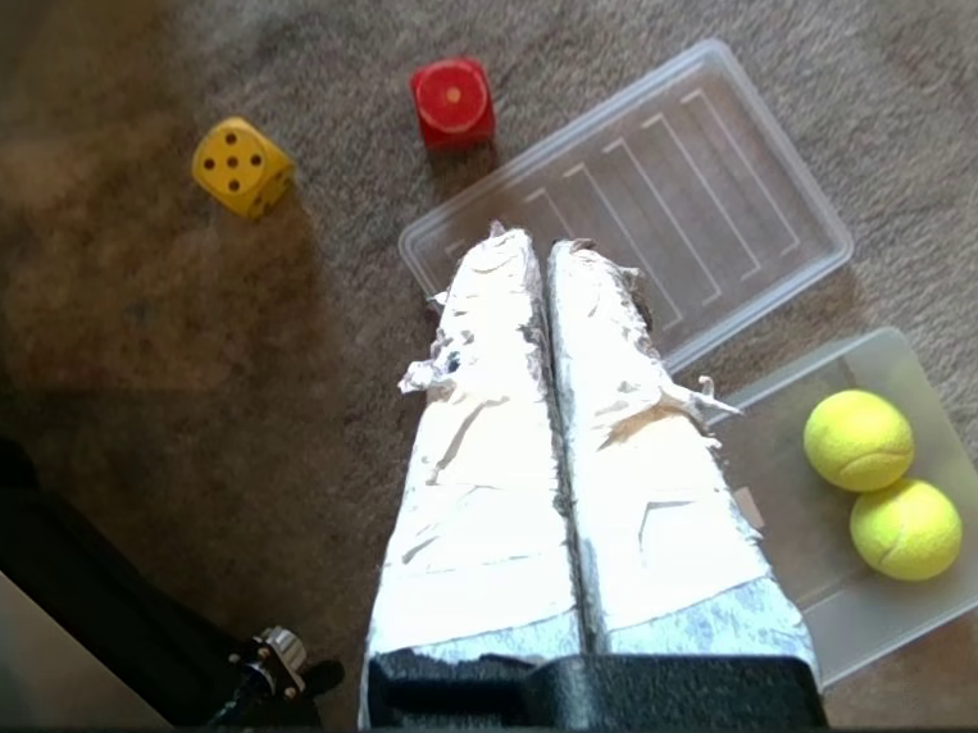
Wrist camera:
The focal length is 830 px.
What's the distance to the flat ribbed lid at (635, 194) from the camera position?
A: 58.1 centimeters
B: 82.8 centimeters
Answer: A: 58.1 centimeters
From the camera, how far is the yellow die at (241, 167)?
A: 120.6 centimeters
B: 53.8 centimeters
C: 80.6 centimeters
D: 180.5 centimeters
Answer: B: 53.8 centimeters
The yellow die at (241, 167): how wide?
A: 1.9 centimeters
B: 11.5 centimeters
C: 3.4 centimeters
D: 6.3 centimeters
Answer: D: 6.3 centimeters
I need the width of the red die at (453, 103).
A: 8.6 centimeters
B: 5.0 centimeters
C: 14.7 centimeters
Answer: B: 5.0 centimeters
